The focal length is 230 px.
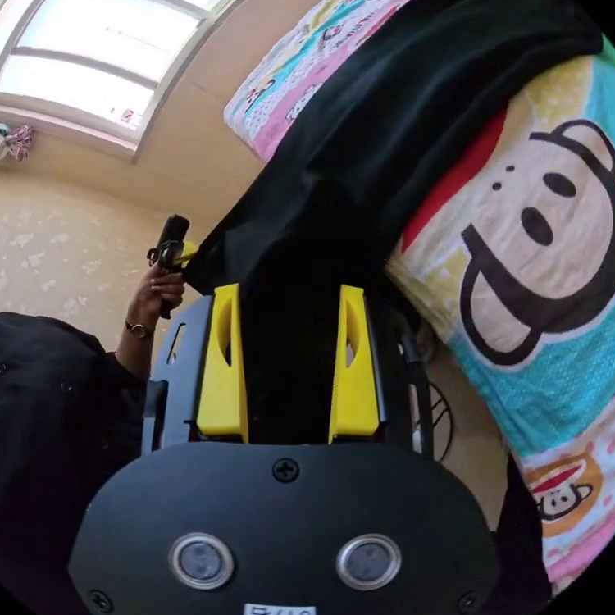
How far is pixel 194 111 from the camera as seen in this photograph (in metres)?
0.98

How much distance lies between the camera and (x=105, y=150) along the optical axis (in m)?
0.87

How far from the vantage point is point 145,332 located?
413 millimetres

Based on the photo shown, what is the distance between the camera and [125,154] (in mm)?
964

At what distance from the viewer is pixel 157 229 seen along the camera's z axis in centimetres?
133.9

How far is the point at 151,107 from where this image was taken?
0.92 m

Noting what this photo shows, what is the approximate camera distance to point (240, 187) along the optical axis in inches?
57.57
